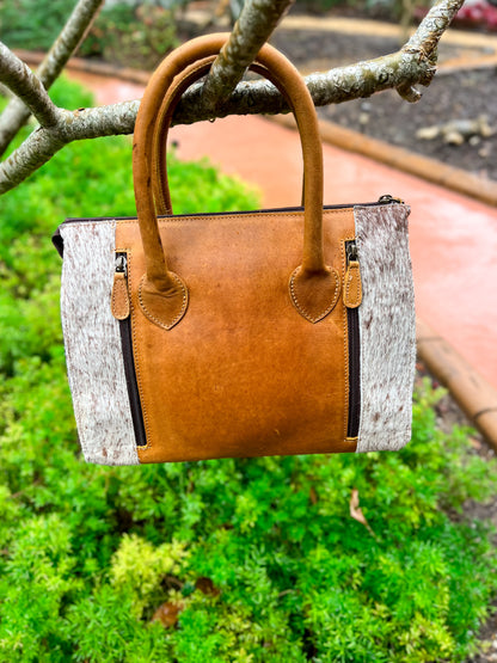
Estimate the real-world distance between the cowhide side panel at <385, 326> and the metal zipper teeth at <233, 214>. 6.8 inches
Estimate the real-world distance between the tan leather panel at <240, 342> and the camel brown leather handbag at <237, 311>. 1.1 inches
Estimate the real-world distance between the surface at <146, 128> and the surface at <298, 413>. 11.5 inches
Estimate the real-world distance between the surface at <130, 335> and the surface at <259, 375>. 4.8 inches
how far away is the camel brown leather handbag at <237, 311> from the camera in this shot 31.5 inches
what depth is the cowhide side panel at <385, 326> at 32.5 inches
